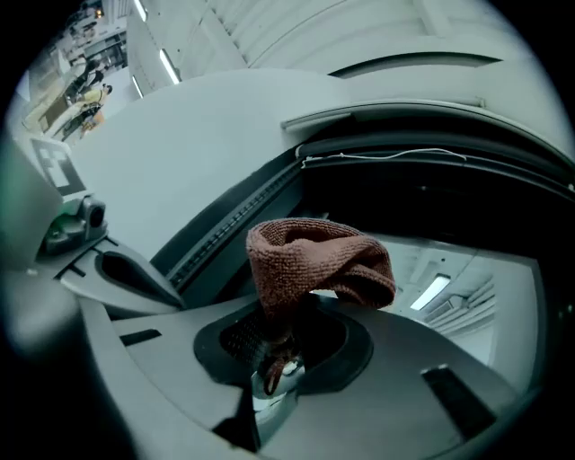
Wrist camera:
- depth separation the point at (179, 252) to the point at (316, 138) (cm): 19.9
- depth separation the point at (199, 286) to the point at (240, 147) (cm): 5.5
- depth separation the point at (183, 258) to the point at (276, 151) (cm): 12.8
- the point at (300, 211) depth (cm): 36.2
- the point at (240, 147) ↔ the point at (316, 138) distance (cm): 27.2
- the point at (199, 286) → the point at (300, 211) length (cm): 28.7
